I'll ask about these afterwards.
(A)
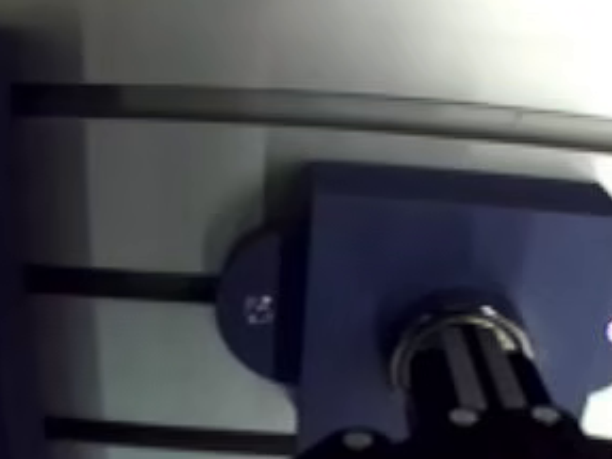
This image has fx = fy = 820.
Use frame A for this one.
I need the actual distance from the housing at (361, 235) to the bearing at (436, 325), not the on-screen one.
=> 0.026 meters
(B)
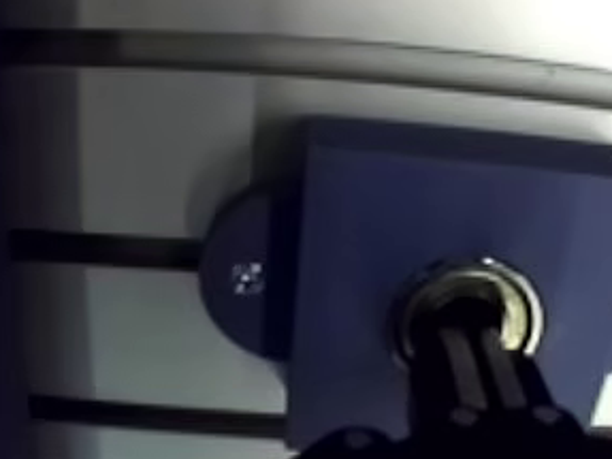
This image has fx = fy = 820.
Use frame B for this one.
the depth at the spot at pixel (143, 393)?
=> 0.213 meters
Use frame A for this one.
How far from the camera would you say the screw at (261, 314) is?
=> 0.207 meters
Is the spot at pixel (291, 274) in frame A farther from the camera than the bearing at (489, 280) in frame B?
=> yep
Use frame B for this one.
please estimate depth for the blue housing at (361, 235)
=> 0.171 meters
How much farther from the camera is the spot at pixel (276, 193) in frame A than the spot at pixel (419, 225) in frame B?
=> 0.036 meters
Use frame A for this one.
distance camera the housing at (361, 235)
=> 0.183 meters
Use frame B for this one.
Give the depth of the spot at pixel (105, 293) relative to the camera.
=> 0.201 meters
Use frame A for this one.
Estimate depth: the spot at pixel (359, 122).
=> 0.202 meters
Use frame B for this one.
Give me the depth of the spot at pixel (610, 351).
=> 0.180 meters
